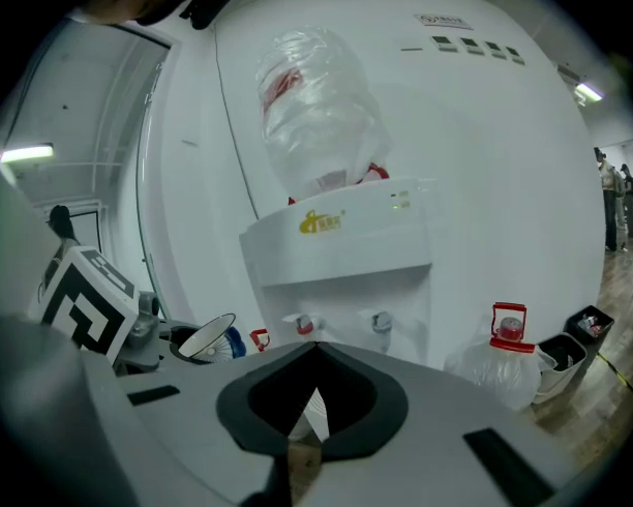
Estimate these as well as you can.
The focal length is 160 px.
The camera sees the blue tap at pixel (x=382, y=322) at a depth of 17 cm.
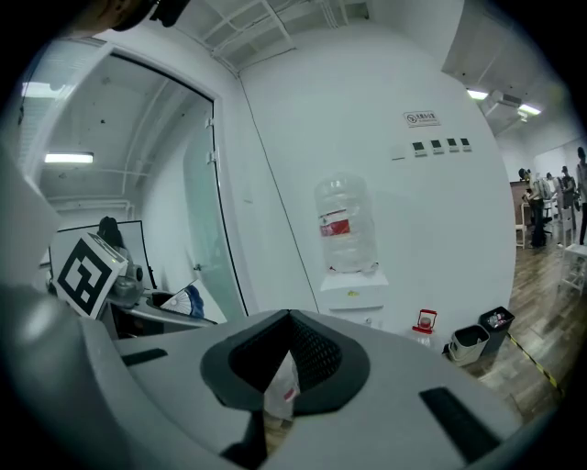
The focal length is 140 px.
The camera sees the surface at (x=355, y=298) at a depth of 54 cm.
